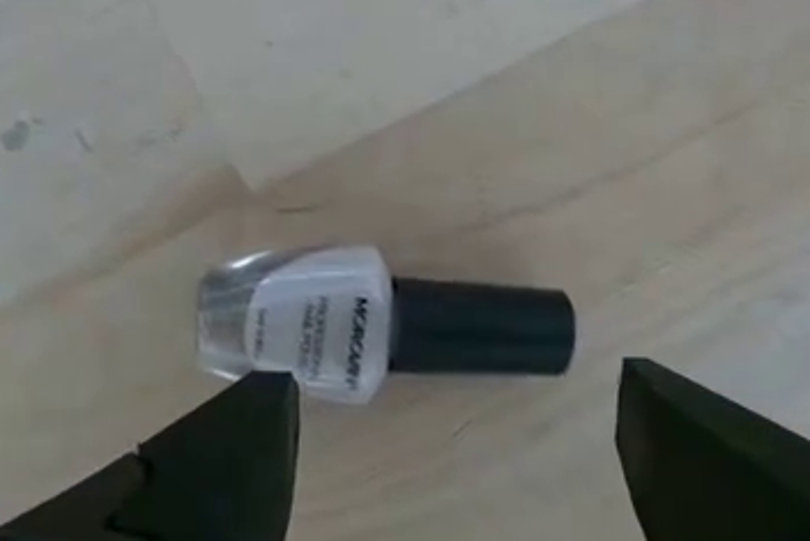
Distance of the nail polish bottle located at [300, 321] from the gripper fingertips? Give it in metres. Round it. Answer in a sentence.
From the fingertips, the distance to the nail polish bottle located at [300, 321] comes to 0.03 m.
